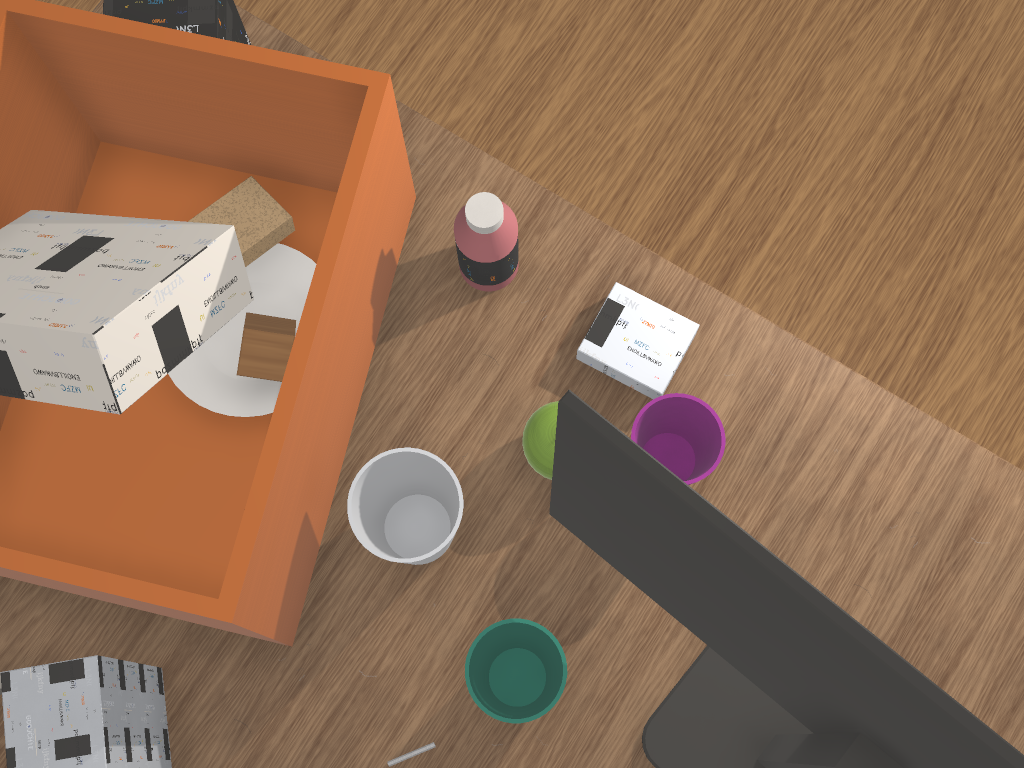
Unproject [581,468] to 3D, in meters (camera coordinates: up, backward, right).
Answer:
(-0.046, -0.714, 0.038)

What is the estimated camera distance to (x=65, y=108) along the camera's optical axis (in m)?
1.08

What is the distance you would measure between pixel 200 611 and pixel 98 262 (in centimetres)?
25.6

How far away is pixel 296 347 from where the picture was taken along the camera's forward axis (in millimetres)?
884

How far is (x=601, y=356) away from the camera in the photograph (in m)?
1.08

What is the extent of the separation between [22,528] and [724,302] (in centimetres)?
61.7

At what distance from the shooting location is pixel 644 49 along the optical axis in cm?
223.6

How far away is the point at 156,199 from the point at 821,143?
4.430 ft

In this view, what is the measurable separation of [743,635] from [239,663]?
1.483 ft

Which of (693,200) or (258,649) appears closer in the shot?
(258,649)

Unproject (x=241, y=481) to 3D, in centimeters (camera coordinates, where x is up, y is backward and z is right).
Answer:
(-8.1, -108.2, -22.4)

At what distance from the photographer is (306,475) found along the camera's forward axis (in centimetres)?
95.9

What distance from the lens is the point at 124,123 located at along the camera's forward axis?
43.74 inches

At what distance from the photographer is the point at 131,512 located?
1076 millimetres

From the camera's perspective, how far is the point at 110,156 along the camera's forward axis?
1.16m

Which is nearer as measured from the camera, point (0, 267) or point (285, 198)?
point (0, 267)

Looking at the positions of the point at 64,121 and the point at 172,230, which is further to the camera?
the point at 64,121
